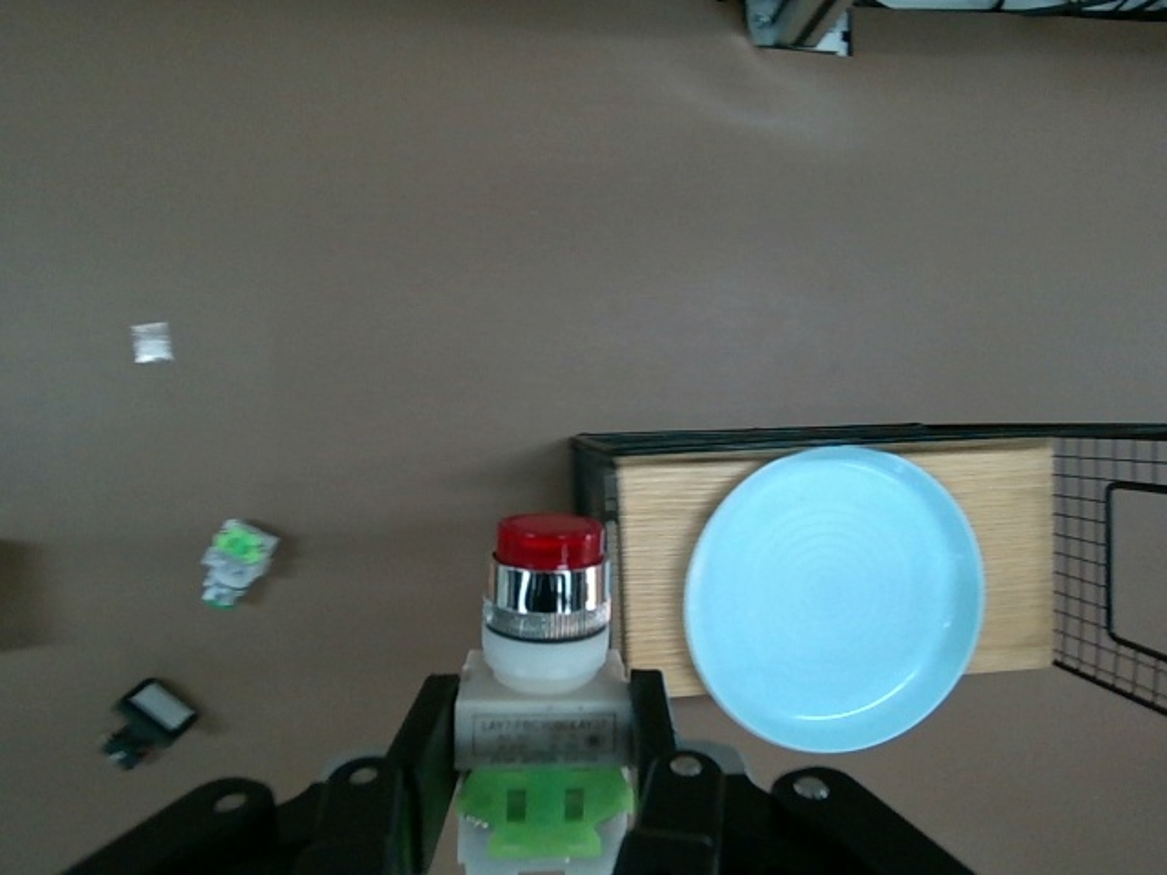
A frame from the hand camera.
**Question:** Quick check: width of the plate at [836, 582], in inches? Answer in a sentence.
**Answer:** To fit around the plate at [836, 582], the fingers should spread 7.3 in.

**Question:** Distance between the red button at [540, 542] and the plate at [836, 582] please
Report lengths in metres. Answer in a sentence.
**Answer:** The segment joining the red button at [540, 542] and the plate at [836, 582] has a length of 0.329 m.

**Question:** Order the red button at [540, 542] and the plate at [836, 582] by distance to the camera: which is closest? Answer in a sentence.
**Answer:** The red button at [540, 542] and the plate at [836, 582] differ in depth, and the closer of them is the red button.

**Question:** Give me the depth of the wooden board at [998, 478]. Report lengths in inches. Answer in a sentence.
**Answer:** Along the camera's viewing axis, the wooden board at [998, 478] is 17.3 in out.

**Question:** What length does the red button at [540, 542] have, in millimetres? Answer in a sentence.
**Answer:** From one end to the other, the red button at [540, 542] is roughly 23 mm.

